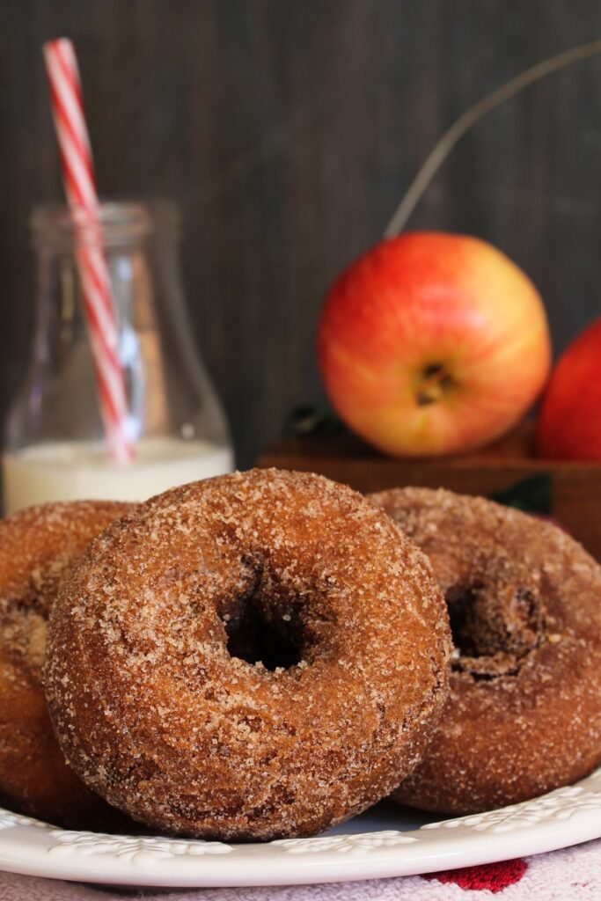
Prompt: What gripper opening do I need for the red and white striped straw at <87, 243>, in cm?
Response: 0.7

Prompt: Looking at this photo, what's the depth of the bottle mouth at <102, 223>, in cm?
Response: 53.7

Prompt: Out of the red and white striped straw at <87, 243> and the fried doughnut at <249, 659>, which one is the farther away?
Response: red and white striped straw

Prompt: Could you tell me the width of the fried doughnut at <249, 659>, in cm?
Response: 8.0

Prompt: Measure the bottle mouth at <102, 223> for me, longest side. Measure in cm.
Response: 4.7

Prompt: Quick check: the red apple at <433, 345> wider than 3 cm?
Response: yes

